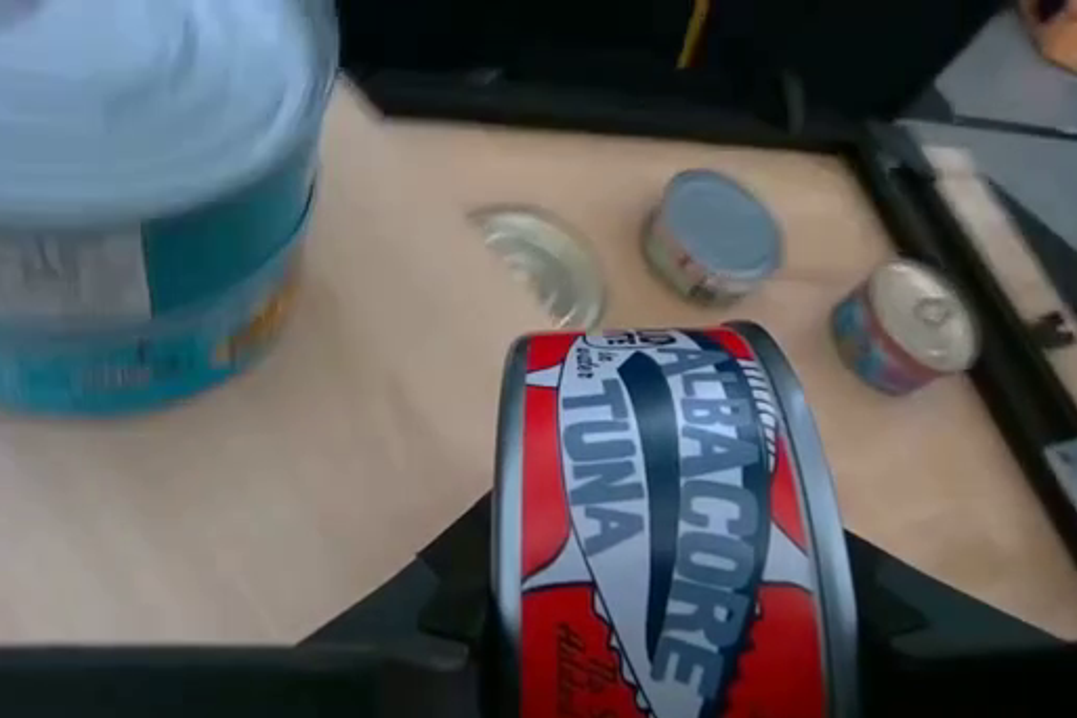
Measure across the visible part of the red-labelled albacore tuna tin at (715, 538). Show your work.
Real span ≈ 3.7 cm
Opposite edges: (493, 542), (842, 537)
Apparent span = sqrt((842 - 493)^2 + (542 - 537)^2) = 349 px
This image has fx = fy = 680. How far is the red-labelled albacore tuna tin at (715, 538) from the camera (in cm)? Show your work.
Depth = focal length * real span / apparent span = 680 * 3.7 / 349 = 7.2 cm
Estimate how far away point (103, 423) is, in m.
0.14
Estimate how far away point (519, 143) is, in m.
0.44
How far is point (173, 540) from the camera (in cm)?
13.4
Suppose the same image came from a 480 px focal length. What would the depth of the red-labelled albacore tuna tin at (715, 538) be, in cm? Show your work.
Depth = focal length * real span / apparent span = 480 * 3.7 / 349 = 5.1 cm
